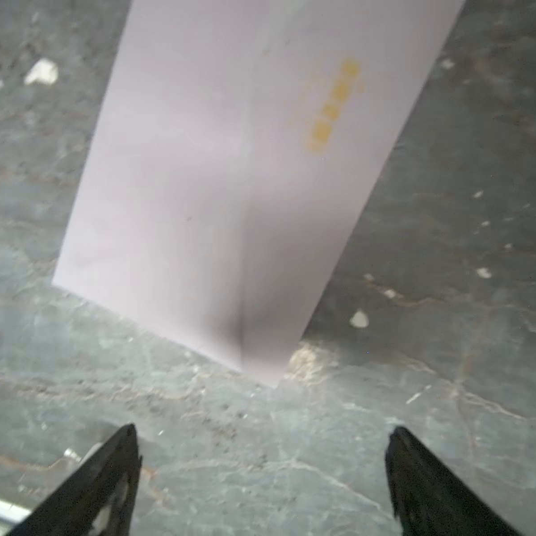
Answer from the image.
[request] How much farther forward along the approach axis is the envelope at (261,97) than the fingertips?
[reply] 6.8 cm
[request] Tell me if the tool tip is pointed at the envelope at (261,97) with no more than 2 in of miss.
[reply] no
